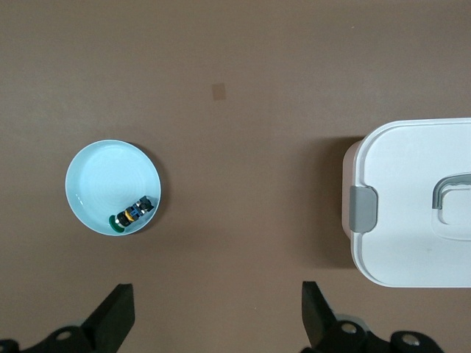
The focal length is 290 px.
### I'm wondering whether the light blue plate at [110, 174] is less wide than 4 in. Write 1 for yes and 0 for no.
0

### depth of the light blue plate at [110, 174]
~554 mm

